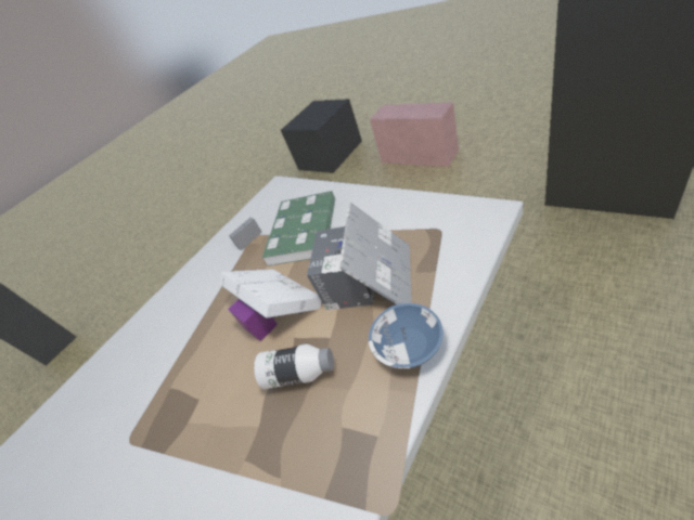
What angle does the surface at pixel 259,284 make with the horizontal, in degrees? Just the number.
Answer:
43
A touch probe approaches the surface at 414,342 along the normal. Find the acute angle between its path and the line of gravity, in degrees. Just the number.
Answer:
0
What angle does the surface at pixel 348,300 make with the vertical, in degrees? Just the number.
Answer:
0
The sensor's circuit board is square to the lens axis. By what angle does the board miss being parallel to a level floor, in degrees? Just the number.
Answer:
48
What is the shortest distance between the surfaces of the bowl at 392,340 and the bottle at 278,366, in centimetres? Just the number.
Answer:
5.5
